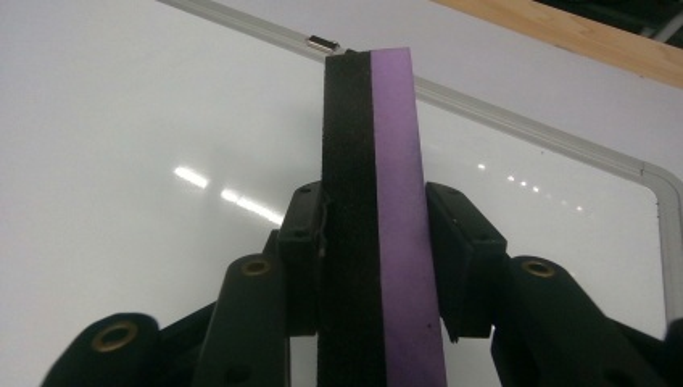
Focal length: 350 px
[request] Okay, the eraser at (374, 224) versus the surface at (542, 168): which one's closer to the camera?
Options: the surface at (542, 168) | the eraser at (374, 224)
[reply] the eraser at (374, 224)
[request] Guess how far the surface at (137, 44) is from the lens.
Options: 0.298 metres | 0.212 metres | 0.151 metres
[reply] 0.212 metres
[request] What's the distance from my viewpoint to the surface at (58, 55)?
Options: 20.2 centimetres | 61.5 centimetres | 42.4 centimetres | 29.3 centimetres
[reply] 20.2 centimetres
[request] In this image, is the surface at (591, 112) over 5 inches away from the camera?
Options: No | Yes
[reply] Yes
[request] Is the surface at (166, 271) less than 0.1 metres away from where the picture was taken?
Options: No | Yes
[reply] No
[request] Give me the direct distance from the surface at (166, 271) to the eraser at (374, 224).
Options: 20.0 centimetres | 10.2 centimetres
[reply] 10.2 centimetres
